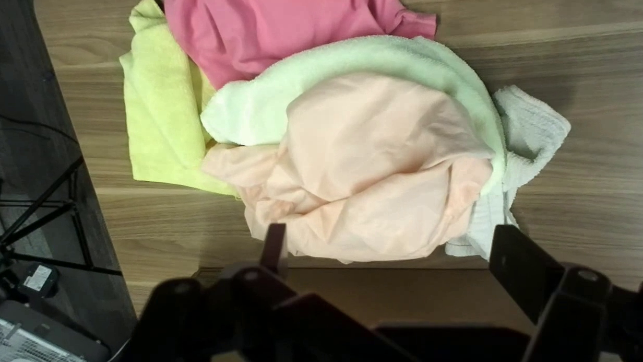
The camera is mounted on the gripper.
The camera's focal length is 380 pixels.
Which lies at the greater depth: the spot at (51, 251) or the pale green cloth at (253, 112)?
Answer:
the spot at (51, 251)
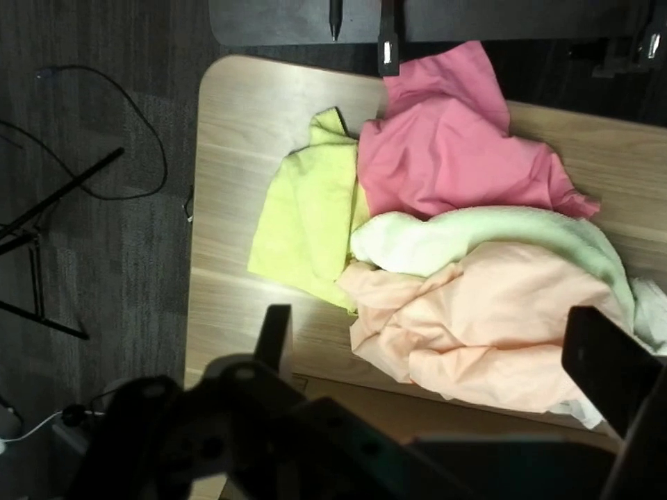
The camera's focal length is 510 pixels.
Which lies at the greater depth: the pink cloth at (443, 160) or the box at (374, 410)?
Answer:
the box
